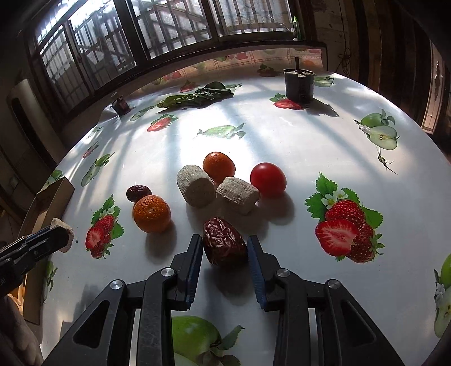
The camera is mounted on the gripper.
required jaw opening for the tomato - 1.3 inches
